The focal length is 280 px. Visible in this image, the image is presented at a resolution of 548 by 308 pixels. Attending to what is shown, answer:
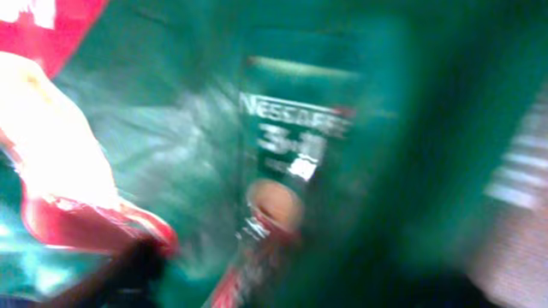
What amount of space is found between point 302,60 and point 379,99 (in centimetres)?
2.5

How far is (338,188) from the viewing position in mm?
86

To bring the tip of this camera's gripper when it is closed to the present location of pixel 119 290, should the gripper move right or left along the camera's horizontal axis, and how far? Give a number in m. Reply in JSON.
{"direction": "left", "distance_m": 0.037}

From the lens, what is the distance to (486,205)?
0.071 m

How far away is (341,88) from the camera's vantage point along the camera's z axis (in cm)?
8.0

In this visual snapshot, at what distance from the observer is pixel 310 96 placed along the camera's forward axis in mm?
83

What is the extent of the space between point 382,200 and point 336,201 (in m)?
0.014

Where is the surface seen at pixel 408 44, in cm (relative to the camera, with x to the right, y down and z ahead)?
(3.5, -2.9, 7.2)

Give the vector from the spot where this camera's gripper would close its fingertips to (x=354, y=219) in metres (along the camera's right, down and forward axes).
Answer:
(0.026, -0.014, -0.009)

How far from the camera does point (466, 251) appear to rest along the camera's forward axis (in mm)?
74

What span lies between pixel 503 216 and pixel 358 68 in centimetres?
5.3

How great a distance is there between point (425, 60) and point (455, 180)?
0.033 meters

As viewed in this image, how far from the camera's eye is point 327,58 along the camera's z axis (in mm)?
80

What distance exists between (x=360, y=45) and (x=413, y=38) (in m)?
0.013

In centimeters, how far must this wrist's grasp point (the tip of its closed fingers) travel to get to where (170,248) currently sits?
4.3

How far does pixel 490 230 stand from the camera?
2.82 inches

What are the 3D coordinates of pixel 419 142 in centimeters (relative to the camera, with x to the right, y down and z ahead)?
(4.0, -0.3, 7.7)

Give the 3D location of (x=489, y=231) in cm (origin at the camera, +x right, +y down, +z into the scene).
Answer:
(5.6, 2.0, 7.2)

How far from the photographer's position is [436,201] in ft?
0.249

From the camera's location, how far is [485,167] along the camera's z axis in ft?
0.231
